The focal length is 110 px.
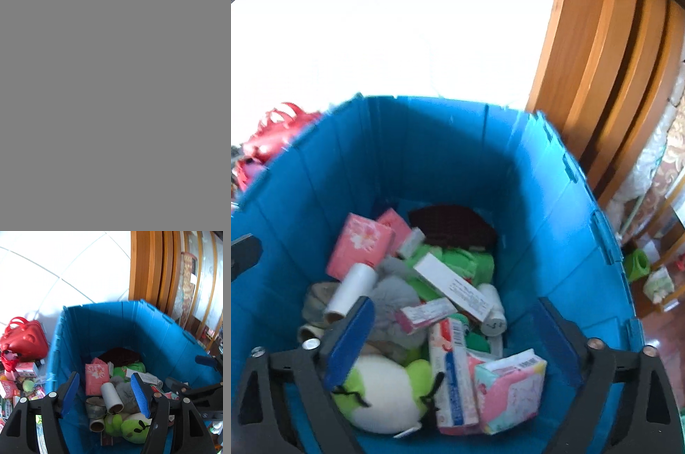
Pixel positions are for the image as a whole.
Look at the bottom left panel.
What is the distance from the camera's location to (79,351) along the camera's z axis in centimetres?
54.2

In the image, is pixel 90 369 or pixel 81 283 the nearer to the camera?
pixel 90 369

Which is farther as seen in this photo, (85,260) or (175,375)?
(85,260)

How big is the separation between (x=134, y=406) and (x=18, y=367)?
1.826 feet

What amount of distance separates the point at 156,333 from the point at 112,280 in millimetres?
448

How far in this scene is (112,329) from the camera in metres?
0.56

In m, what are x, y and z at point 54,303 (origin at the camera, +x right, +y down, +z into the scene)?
(-0.332, -0.238, 0.532)

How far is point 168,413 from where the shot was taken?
0.05m

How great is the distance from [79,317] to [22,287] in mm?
405

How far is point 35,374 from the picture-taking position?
0.42 meters

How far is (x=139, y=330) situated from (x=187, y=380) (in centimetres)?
35.3

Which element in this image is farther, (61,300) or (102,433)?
(61,300)

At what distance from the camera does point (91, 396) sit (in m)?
0.33

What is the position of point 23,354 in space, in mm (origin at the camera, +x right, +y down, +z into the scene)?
(-464, 61, 415)

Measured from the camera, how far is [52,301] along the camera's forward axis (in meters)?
0.52

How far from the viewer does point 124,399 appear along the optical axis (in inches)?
10.11

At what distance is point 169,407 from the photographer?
0.06m
